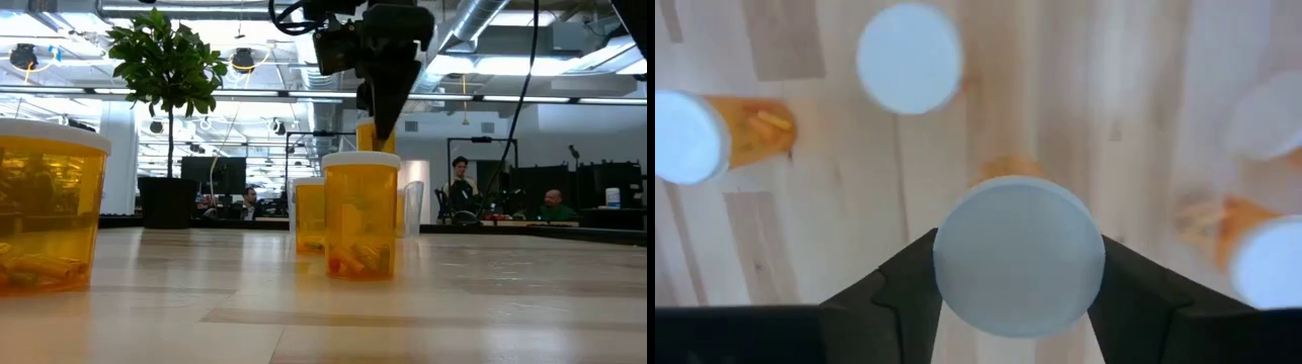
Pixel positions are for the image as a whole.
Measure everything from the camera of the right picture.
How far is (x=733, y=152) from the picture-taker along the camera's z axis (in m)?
0.17

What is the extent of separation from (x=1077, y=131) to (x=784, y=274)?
235 mm

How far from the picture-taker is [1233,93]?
19.3 centimetres

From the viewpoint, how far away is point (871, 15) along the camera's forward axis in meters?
0.20

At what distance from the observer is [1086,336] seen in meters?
0.24

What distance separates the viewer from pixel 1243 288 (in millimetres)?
149

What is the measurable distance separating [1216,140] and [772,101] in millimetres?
282

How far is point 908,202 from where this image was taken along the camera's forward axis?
225mm

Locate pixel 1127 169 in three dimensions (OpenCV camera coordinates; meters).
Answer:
(0.094, -0.009, 0.209)

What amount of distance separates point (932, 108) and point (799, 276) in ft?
0.60

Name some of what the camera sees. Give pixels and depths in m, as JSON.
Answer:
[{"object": "white cap", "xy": [1019, 268], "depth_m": 0.084}]

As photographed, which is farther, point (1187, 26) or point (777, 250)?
point (777, 250)

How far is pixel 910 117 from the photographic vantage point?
8.29 inches

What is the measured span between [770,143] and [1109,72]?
0.21 m

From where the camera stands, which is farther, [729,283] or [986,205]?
[729,283]

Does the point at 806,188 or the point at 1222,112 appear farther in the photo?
the point at 806,188

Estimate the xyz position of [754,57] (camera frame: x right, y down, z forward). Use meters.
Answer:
(-0.144, -0.081, 0.208)

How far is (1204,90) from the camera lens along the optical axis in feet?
0.64
